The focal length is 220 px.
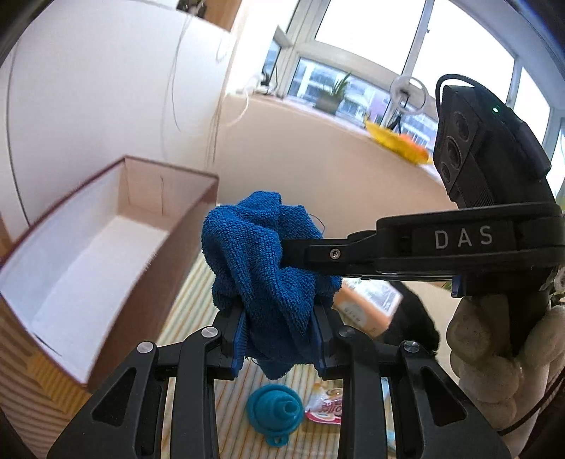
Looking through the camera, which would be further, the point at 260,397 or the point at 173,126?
the point at 173,126

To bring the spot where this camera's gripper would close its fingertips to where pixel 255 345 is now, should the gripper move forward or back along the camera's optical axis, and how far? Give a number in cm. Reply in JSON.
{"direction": "back", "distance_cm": 3.3}

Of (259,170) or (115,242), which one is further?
(259,170)

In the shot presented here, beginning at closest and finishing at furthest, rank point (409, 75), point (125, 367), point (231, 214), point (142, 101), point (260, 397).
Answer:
point (125, 367) < point (231, 214) < point (260, 397) < point (142, 101) < point (409, 75)

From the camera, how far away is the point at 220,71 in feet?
1.58

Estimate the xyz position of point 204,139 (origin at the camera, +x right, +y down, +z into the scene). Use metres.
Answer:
(-0.226, -0.289, 0.600)

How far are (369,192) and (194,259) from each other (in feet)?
1.85

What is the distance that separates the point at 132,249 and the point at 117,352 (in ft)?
0.66

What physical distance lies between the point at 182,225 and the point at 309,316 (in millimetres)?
171

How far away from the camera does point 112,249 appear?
0.25 m

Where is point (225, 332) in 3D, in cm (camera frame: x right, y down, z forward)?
(-2.1, 3.8, 7.7)

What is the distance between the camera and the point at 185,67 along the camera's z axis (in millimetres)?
343

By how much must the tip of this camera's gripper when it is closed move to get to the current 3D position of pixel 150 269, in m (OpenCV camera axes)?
(-0.105, -0.005, 0.025)

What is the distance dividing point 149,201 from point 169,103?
0.755ft

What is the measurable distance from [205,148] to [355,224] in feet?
1.83

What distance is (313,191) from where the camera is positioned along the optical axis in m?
0.68

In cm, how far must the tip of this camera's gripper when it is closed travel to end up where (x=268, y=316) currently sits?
3.8

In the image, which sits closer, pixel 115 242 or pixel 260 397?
pixel 260 397

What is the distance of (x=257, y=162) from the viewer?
2.170 ft

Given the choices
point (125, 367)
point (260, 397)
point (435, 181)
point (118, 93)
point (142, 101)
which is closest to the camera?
point (125, 367)

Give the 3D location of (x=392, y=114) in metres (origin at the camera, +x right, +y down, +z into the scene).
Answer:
(0.667, -0.691, 0.997)

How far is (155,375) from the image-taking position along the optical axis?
55mm

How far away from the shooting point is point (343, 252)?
84mm

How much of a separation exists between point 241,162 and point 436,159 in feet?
2.02

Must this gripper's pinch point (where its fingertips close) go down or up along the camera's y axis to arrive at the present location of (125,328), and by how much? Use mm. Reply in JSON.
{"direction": "down", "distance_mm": 36}

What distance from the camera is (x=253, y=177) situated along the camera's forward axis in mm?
692

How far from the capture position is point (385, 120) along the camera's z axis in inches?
41.27
